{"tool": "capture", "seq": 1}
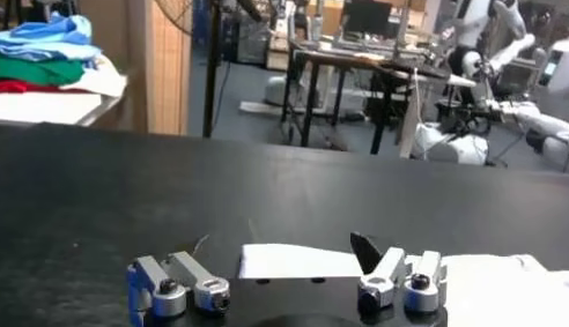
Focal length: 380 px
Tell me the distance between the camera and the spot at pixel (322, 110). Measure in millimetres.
Around 3883 mm.

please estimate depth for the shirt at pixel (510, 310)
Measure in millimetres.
305 mm from the camera.

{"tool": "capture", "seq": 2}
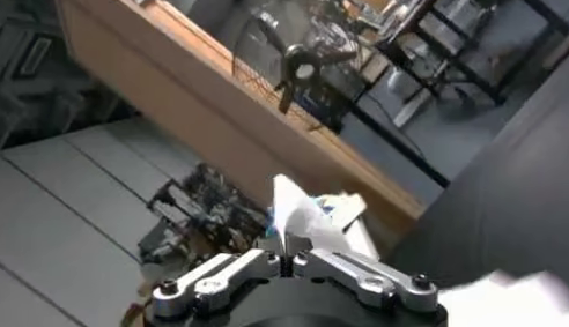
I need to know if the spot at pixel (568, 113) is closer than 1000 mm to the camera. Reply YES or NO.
YES

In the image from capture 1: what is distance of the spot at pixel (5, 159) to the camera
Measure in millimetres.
It's 452 mm away.

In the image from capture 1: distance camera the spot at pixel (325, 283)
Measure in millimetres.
Estimated at 178 mm.

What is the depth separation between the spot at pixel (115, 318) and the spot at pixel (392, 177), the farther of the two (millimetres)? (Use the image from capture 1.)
My estimate is 302 mm.

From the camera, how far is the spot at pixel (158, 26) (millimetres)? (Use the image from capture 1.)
I'd estimate 1706 mm.

